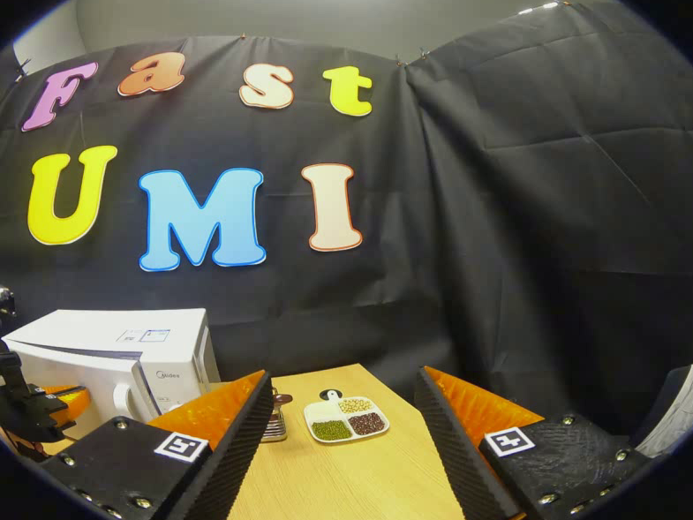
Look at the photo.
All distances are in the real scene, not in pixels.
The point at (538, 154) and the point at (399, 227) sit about 507 mm from each other.
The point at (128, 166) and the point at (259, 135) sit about 404 mm from each other.
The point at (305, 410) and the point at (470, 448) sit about 542 mm from each other.
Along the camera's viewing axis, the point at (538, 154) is 563 mm out.
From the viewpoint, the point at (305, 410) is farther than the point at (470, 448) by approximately 442 mm.
